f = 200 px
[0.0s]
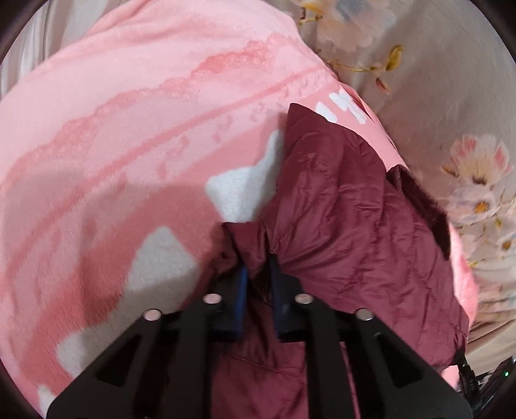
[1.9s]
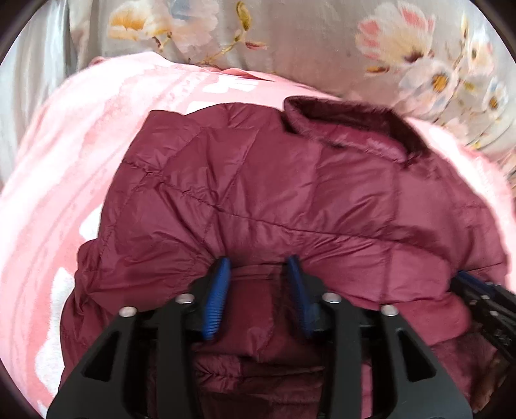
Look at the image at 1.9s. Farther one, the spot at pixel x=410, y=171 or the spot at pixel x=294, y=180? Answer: the spot at pixel x=410, y=171
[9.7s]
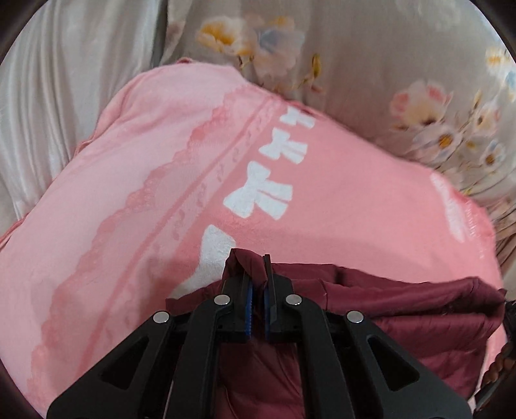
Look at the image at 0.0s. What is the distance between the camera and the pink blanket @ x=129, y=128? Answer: 122 millimetres
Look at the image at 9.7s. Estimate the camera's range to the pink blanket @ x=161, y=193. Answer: 261 millimetres
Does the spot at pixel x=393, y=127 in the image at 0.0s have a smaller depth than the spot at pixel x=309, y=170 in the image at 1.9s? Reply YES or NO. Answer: NO
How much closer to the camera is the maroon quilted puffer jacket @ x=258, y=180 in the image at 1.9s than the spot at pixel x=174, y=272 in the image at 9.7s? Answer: 58 millimetres
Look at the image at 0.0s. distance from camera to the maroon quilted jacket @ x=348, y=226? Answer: 138 millimetres
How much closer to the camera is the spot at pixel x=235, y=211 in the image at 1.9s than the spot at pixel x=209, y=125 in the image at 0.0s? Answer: 33 millimetres
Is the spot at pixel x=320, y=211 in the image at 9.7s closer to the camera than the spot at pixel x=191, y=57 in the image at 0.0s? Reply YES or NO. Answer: NO
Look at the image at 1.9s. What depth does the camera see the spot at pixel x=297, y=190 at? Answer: 132 millimetres
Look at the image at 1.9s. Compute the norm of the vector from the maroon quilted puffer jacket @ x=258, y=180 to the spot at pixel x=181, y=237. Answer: 65 millimetres
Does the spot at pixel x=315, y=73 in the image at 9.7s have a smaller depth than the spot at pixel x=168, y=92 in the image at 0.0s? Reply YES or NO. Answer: NO
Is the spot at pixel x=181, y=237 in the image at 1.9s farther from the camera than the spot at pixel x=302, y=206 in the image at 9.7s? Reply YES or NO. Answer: NO
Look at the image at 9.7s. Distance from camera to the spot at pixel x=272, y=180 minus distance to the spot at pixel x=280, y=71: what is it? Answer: -124 millimetres
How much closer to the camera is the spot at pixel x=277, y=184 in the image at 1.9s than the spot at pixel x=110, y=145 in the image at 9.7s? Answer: 148 millimetres
